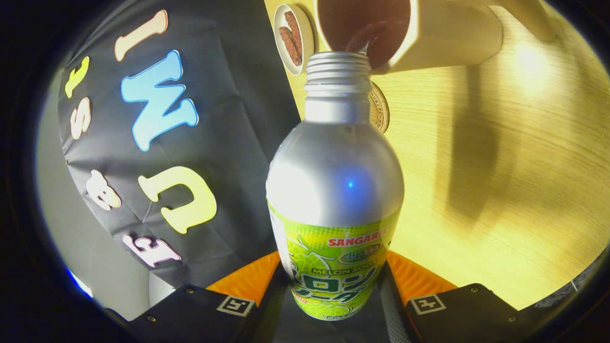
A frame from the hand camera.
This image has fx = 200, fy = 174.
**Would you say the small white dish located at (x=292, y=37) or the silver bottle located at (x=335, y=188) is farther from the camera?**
The small white dish is the farther one.

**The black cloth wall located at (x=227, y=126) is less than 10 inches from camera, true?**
no

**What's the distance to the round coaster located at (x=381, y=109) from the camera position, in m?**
Roughly 0.249 metres.

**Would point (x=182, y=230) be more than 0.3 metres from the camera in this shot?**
yes

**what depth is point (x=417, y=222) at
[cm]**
Somewhere near 29.3 centimetres.

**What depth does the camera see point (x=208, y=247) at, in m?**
Around 0.800 metres.

